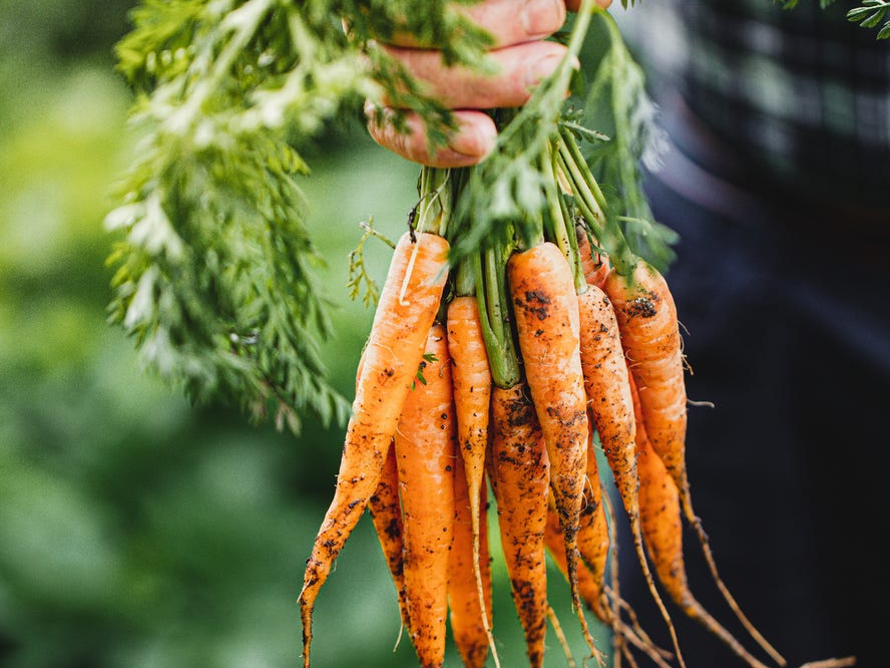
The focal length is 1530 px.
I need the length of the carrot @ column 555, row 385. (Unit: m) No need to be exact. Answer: 0.17 metres, roughly.
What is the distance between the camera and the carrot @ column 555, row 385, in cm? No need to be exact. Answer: Somewhere near 62 centimetres.
